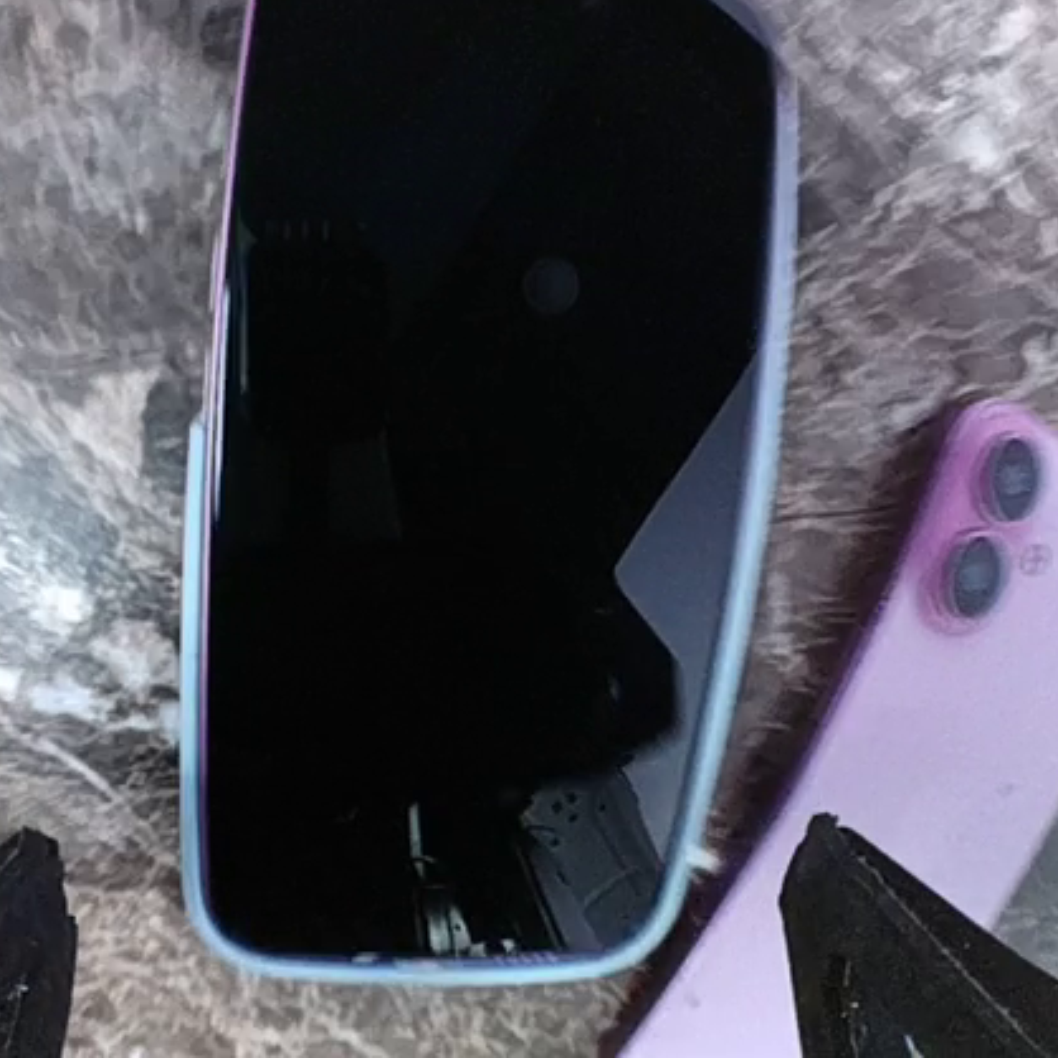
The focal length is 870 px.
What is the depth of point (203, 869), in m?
0.113
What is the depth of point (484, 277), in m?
0.109
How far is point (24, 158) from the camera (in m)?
0.111
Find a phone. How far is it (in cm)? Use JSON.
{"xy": [484, 439], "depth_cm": 11.1}
